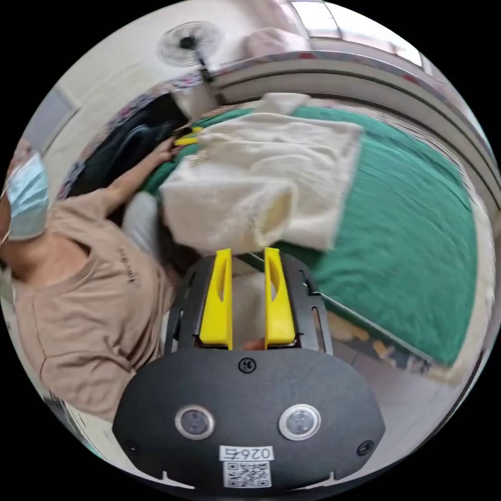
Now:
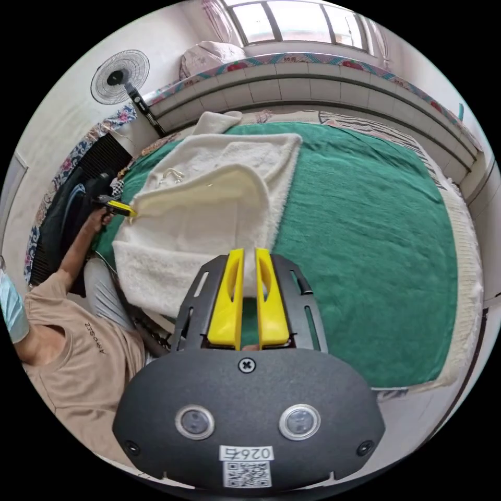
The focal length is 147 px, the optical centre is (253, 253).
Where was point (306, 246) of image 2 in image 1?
[367, 201]
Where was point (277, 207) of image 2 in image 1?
[346, 168]
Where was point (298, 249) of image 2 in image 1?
[361, 202]
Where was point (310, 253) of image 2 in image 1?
[370, 208]
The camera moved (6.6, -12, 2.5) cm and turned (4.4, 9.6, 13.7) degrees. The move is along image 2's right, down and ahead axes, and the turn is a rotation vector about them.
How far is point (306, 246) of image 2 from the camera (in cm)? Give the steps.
In image 1: (367, 201)
Lens distortion: too large to triangulate
Depth by eye ≈ 25.3 cm
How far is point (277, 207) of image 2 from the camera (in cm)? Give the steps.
In image 1: (346, 168)
Lens distortion: too large to triangulate
Depth by eye ≈ 27.6 cm
